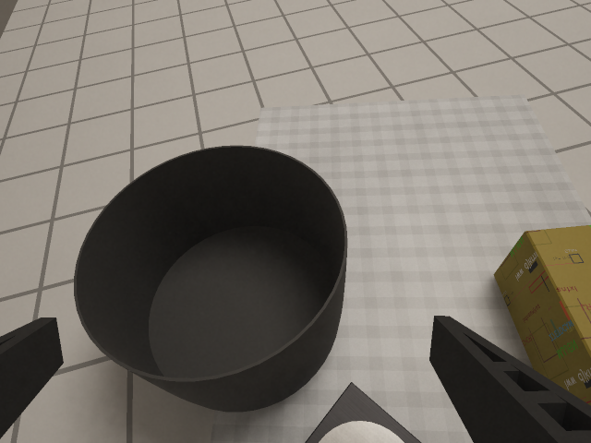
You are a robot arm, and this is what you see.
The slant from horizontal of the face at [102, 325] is 90°.
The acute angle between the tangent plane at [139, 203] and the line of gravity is 0°.
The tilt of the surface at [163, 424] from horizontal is 0°.
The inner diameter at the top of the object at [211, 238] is 11.6 cm.
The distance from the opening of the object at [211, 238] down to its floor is 6.9 cm.
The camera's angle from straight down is 37°.
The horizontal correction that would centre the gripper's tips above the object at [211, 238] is 6.3 cm.
